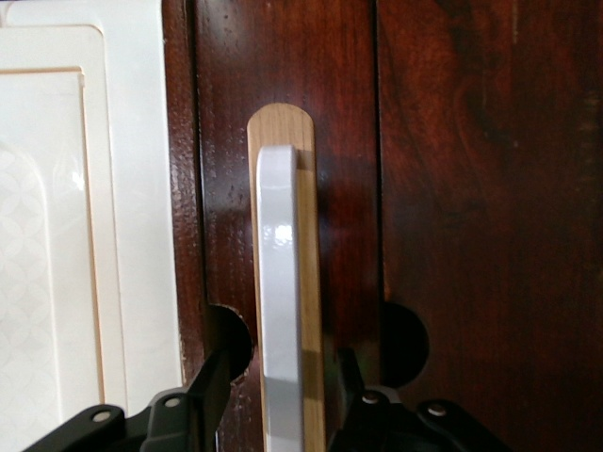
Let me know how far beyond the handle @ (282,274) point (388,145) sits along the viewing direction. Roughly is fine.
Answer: about 2 cm
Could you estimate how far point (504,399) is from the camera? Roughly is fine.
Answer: about 16 cm
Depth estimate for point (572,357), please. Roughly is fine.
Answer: about 16 cm
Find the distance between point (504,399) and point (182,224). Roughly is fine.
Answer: about 17 cm
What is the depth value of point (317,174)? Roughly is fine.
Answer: about 16 cm
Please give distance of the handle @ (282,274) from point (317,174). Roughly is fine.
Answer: about 5 cm
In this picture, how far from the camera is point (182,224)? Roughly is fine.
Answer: about 17 cm
